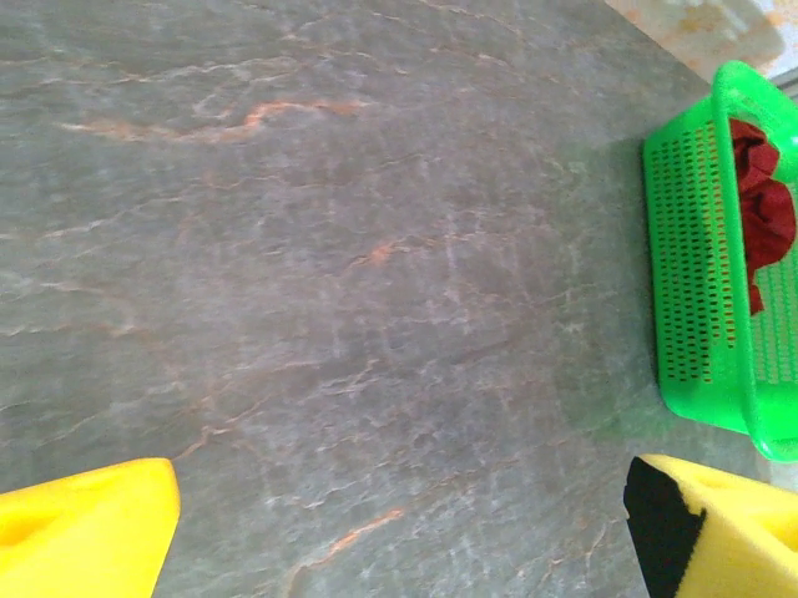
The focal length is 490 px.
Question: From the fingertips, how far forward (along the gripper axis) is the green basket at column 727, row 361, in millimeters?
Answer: About 291mm.

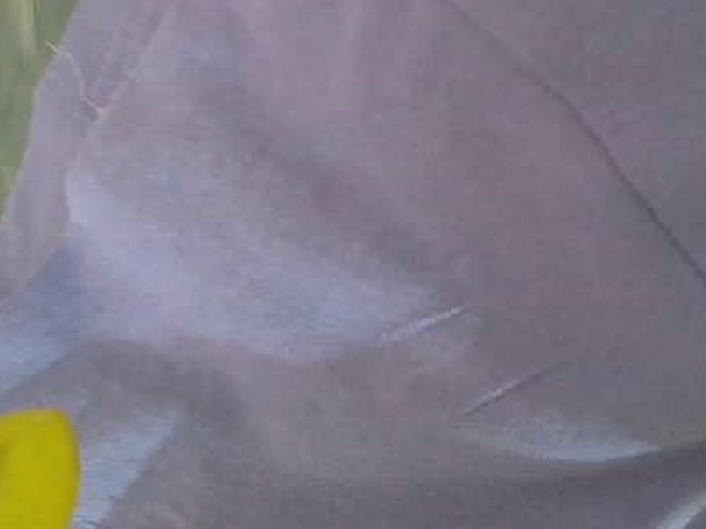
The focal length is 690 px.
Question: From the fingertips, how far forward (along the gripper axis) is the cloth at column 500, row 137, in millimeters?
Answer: About 30mm.

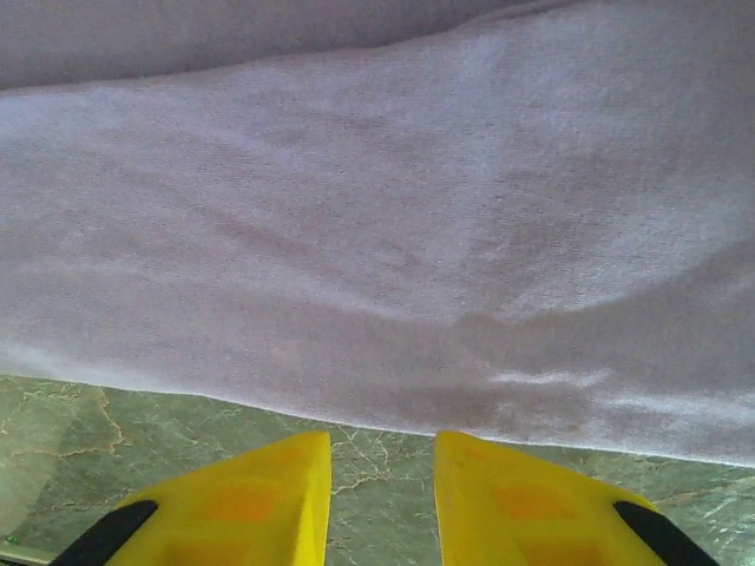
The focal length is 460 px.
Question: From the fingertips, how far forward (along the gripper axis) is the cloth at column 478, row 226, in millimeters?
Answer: About 26mm.

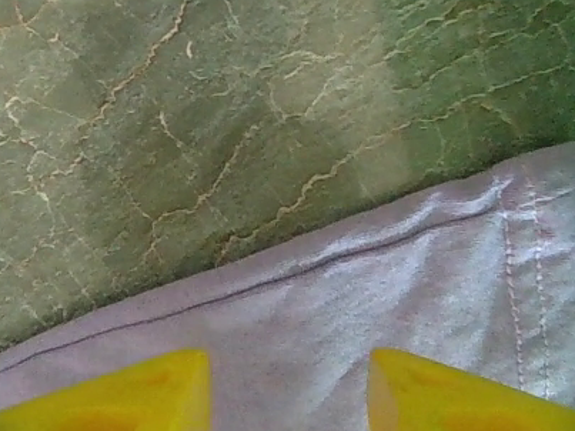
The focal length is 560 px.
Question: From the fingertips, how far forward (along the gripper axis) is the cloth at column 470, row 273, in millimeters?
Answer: About 33mm.

